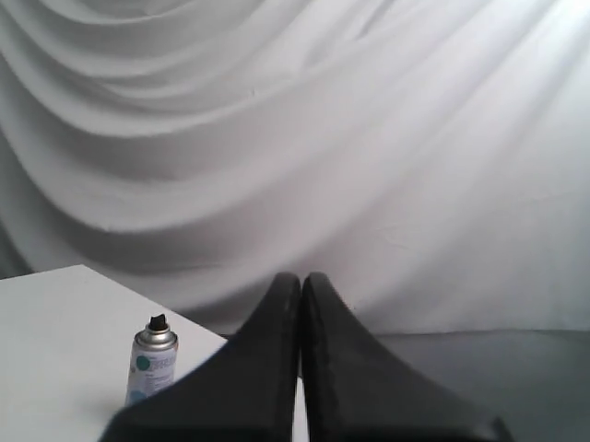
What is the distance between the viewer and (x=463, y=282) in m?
0.88

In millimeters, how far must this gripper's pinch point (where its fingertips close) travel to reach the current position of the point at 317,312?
29

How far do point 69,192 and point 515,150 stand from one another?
4.038 ft

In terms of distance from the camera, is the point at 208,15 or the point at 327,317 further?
the point at 208,15

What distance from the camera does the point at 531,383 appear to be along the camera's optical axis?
2.804 ft

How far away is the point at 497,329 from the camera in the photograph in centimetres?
86.8

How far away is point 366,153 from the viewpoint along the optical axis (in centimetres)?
93.4

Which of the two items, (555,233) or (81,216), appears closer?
(555,233)

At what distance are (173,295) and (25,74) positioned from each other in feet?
2.79

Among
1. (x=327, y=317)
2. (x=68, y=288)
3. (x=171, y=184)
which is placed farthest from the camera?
(x=171, y=184)

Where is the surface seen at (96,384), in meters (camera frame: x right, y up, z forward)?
(-0.301, -0.276, 0.698)

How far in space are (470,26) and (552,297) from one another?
50.2 cm

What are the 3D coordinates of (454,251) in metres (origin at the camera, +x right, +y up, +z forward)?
(0.308, -0.094, 0.881)

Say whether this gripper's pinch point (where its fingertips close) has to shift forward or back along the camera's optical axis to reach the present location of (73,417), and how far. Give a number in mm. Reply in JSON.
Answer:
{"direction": "forward", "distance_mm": 502}

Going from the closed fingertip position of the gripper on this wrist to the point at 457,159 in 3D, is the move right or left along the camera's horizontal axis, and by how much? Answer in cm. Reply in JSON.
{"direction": "right", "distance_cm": 30.3}

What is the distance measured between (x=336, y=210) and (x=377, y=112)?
0.732ft

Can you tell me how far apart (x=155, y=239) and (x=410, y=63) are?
80.1 centimetres

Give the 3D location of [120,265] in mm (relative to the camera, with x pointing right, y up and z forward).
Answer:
(-510, -184, 1340)

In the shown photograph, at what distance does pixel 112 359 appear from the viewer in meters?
0.77

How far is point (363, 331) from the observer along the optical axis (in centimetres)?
8.7

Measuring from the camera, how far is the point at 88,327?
2.822ft

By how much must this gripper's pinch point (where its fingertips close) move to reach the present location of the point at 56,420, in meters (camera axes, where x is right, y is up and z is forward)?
(-0.318, -0.257, 0.491)

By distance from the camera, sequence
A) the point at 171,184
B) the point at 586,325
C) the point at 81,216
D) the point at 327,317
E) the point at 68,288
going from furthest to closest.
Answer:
the point at 81,216
the point at 171,184
the point at 68,288
the point at 586,325
the point at 327,317

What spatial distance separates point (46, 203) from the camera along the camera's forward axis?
4.798ft

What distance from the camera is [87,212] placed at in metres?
1.36

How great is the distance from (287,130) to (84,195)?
2.368 feet

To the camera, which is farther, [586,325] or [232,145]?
[232,145]
